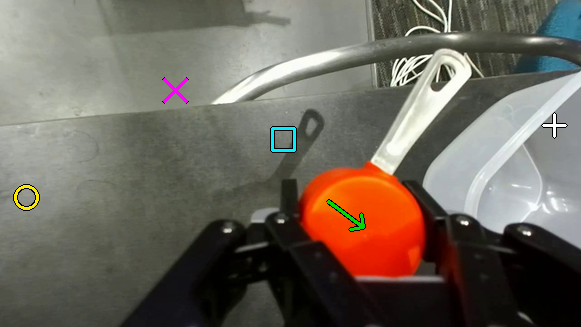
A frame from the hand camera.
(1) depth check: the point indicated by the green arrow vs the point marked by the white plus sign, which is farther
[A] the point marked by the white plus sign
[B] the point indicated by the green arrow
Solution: [A] the point marked by the white plus sign
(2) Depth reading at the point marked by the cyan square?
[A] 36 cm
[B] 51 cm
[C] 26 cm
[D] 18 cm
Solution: [C] 26 cm
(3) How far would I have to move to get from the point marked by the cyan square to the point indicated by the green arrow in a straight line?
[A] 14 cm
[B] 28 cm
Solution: [A] 14 cm
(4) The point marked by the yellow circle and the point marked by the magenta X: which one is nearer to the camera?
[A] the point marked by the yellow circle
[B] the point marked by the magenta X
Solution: [A] the point marked by the yellow circle
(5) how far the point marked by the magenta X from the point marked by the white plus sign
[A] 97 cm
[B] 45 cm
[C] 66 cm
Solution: [A] 97 cm
